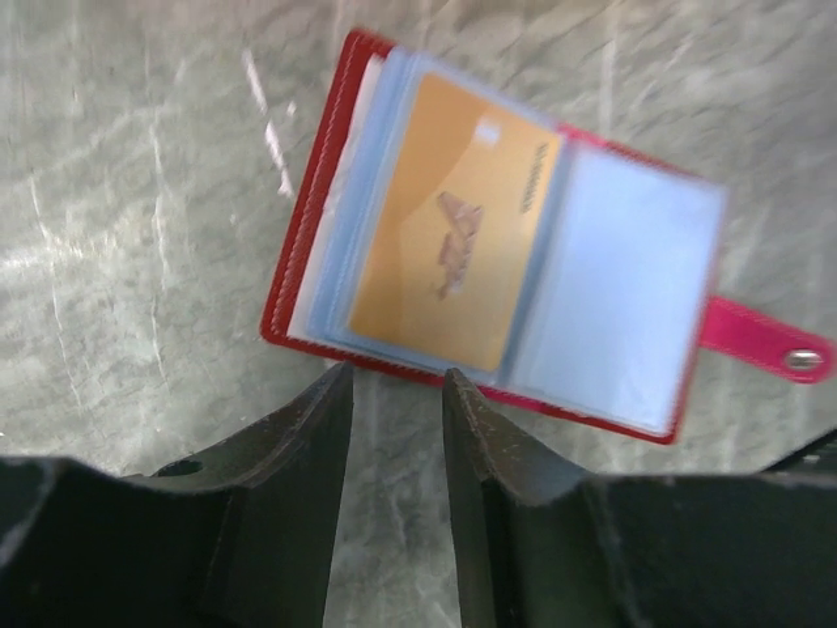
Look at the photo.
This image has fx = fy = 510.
If I'm looking through this camera, how far away is the orange credit card?
[A] 0.037 metres [B] 0.079 metres [C] 0.167 metres [D] 0.018 metres

C

Am I, at my fingertips, closer than 0.026 metres to the card holder @ 472,234?
[A] No [B] Yes

A

whats the distance gripper tips -> the red cover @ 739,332
[A] 0.329 metres [B] 0.228 metres [C] 0.158 metres [D] 0.475 metres

C

Can you confirm the jaws are lined up with the orange credit card to within 0.0082 metres?
[A] No [B] Yes

A

